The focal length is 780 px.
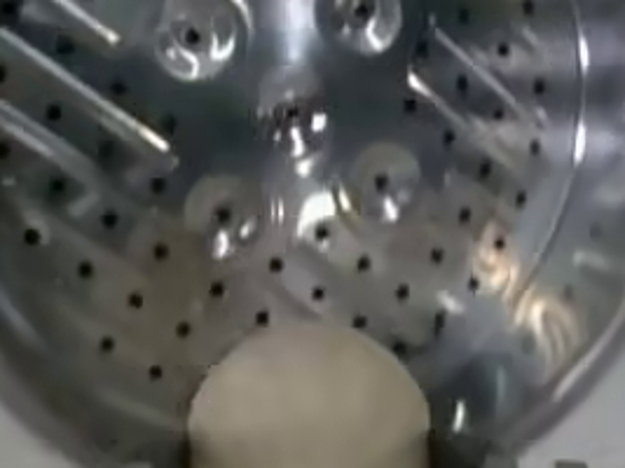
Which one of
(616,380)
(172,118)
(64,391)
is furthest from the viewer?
(616,380)

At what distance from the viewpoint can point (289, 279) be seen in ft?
1.119

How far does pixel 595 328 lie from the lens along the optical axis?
315 millimetres

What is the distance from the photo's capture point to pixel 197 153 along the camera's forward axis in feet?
1.059

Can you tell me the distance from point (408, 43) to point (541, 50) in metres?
0.066

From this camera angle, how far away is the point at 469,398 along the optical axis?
332 mm

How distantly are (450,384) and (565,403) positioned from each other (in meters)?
0.057

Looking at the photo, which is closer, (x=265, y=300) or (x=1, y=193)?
(x=1, y=193)

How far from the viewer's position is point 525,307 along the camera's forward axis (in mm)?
357

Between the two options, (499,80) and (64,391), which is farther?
(499,80)

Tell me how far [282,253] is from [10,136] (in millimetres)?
120

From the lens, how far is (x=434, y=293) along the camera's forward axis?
14.22 inches

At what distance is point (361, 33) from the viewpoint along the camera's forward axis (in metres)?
0.335

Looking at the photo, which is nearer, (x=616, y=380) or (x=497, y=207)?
(x=497, y=207)

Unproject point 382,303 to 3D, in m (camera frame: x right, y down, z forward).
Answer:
(0.032, 0.032, 0.354)

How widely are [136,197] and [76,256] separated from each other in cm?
3.4

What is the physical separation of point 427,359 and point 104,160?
16.9 cm

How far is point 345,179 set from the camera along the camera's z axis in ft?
1.123

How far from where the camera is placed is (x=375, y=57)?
0.338 m

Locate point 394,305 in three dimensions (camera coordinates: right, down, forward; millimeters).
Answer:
(37, 33, 356)

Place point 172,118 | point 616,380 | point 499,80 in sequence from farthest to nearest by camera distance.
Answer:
point 616,380 > point 499,80 > point 172,118

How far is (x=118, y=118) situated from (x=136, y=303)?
7.7 centimetres

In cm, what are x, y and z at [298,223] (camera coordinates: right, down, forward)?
(-0.6, -0.4, 34.0)
